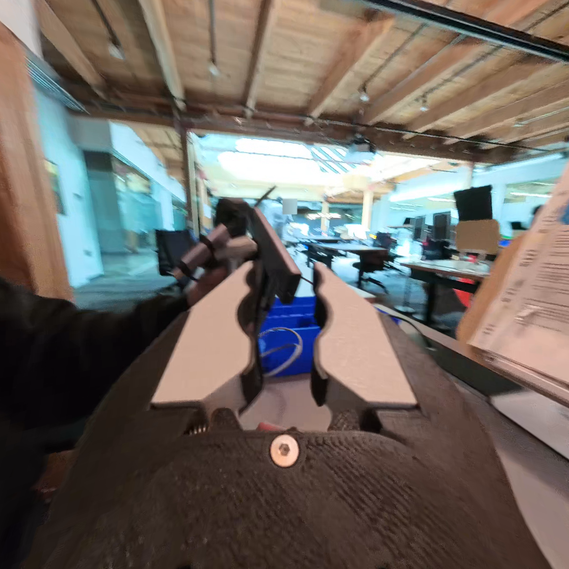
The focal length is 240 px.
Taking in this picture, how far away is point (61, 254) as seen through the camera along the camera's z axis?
739 mm

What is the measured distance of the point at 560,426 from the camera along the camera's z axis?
1.165 ft

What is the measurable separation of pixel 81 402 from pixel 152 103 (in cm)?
582.1

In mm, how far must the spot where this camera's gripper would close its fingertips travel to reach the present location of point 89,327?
306

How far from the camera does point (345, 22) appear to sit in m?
2.891

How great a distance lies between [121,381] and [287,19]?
13.994ft

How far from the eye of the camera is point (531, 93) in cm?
428.6

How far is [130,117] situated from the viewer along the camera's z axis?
4.359 metres

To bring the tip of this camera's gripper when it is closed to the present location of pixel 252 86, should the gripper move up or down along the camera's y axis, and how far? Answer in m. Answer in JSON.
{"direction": "up", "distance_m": 3.118}

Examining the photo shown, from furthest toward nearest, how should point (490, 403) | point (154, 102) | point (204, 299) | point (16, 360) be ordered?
point (154, 102) → point (490, 403) → point (16, 360) → point (204, 299)

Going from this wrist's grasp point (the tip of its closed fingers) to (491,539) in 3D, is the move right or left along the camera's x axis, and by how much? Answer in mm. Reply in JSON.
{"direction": "right", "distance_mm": 34}

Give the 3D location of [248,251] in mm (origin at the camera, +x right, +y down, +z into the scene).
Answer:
(-28, -26, 189)

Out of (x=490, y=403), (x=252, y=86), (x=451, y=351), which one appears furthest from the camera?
(x=252, y=86)

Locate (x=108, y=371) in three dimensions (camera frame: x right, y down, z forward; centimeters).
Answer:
(-22.4, 11.1, 30.4)

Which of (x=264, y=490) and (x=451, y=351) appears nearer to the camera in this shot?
(x=264, y=490)

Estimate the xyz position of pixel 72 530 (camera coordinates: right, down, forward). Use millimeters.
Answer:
(-37, 42, 41)

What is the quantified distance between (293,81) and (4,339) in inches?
204.66

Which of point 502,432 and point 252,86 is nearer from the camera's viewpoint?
point 502,432

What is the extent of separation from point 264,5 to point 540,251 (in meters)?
3.897

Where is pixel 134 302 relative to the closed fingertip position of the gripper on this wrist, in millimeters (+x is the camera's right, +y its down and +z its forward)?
(-2084, 267, 3161)

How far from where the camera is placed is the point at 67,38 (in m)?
3.041

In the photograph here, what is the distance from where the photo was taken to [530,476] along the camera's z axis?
0.285m

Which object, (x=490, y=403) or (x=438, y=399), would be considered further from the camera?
(x=490, y=403)

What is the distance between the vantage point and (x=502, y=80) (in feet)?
12.179

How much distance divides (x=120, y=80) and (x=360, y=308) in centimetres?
592.5

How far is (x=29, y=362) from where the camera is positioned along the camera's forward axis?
0.925ft

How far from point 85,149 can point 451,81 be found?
6520mm
